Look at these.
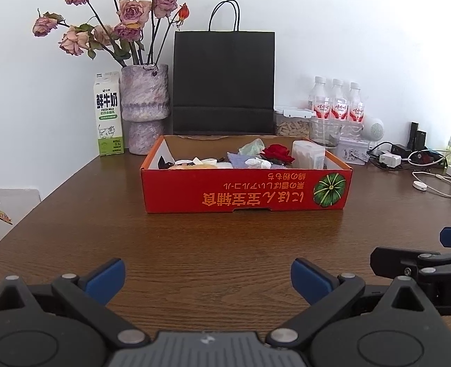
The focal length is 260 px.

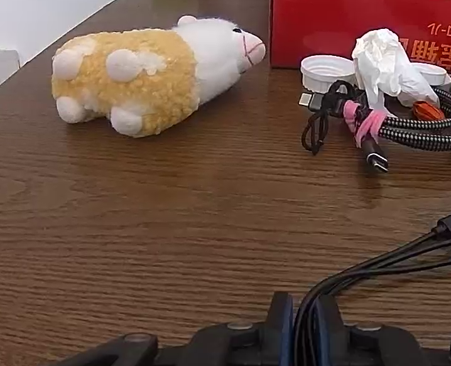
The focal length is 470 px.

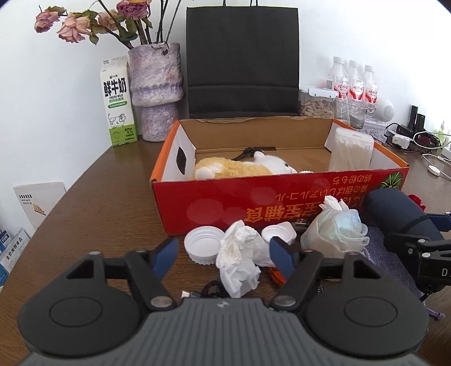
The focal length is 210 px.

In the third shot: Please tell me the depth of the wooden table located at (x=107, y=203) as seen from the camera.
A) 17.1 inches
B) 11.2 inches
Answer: B
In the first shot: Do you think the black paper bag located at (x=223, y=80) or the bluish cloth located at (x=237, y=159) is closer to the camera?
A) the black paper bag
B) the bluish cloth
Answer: B
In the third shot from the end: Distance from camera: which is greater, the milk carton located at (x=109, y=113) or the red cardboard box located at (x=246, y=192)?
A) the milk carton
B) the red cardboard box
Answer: A
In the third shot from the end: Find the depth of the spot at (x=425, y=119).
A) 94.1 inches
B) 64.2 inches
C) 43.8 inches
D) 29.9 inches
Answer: D
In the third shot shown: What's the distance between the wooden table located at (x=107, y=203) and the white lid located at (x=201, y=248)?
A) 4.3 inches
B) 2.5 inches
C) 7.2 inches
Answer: C
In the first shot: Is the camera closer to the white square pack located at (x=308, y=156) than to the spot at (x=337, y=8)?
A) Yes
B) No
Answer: A
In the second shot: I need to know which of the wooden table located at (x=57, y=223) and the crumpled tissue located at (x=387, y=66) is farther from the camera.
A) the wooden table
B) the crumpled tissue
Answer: B
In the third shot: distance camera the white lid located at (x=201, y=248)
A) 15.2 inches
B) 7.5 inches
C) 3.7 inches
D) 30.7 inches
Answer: B
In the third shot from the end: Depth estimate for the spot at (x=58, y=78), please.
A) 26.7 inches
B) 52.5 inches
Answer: A
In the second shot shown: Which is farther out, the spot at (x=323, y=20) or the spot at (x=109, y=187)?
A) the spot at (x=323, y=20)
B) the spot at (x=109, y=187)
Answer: A
